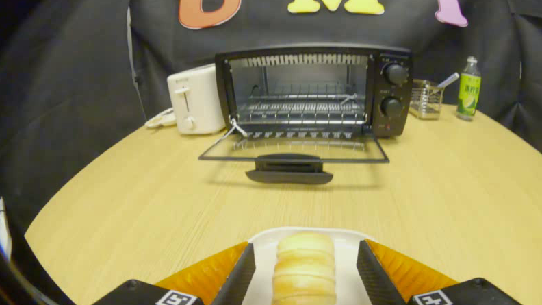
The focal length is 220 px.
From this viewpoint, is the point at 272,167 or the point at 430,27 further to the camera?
the point at 430,27

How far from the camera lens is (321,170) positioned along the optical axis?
0.846 ft

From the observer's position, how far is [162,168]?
378 mm

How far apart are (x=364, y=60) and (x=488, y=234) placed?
324 millimetres

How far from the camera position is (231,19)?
0.668 meters

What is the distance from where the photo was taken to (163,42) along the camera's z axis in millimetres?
738

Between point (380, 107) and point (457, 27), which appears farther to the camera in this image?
point (457, 27)

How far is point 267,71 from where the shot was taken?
1.710 feet

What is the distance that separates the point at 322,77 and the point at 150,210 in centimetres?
49.0

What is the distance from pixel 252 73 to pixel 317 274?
43.5 centimetres

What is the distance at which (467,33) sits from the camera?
0.475 metres

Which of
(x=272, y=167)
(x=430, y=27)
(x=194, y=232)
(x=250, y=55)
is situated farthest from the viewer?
(x=430, y=27)

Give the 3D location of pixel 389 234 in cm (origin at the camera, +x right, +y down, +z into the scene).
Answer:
(11.4, 9.3, 18.3)

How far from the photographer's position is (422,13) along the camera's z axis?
502 millimetres

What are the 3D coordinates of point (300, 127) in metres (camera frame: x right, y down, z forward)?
(0.049, -0.050, 0.379)

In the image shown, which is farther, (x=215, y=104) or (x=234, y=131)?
(x=215, y=104)

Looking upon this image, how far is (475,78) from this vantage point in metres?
0.353

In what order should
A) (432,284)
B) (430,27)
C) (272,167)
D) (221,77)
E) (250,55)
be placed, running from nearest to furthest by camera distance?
(432,284)
(272,167)
(250,55)
(221,77)
(430,27)

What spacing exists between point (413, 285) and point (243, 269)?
9.6 centimetres

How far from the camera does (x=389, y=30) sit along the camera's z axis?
1.878ft

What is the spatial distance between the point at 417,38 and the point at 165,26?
3.153 ft

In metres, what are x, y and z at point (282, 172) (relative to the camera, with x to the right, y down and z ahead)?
(0.014, 0.027, 0.269)

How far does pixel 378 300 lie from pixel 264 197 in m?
0.203
